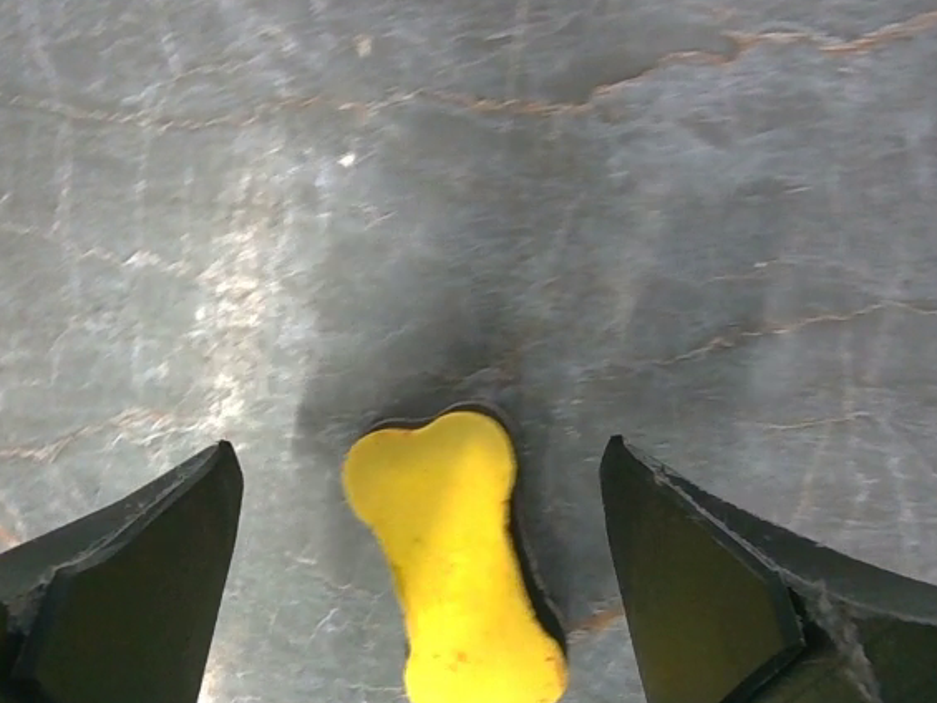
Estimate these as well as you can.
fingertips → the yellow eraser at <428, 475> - 4 mm
